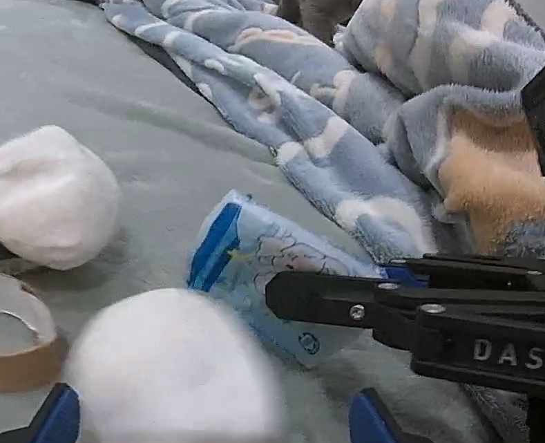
- how much farther point (70, 57) is than point (343, 86): 0.06m.
- point (291, 101) or point (408, 386) farther away: Point (291, 101).
- point (237, 342) depth value: 0.13m.
- estimated 3D distance, point (201, 437) to point (343, 86): 0.34m.
- distant one of point (201, 437), point (537, 59): Point (537, 59).
- point (237, 342) to point (408, 386) straight line: 0.12m.
- dist point (537, 59) to point (291, 101): 0.21m.
